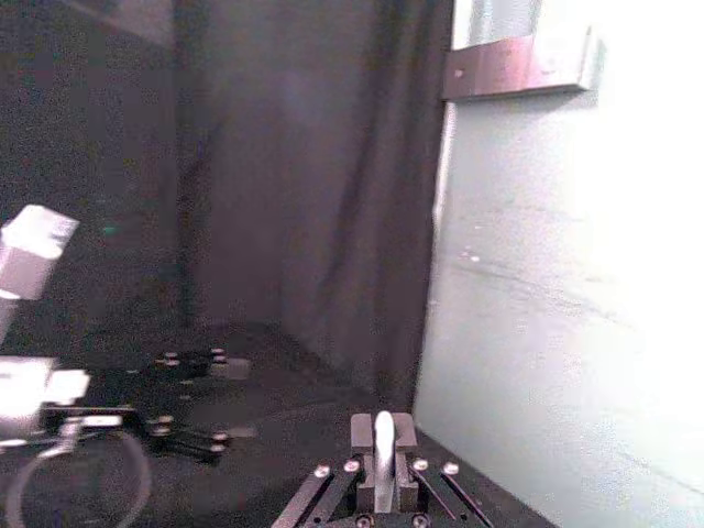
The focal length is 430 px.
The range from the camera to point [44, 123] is 61.7 cm.
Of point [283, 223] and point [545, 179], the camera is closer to point [545, 179].
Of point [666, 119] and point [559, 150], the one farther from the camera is point [559, 150].
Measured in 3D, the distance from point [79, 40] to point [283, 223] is 41.0 cm.
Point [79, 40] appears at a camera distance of 61.0 cm.
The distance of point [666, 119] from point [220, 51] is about 66.0 cm.
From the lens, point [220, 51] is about 69.5 cm away.
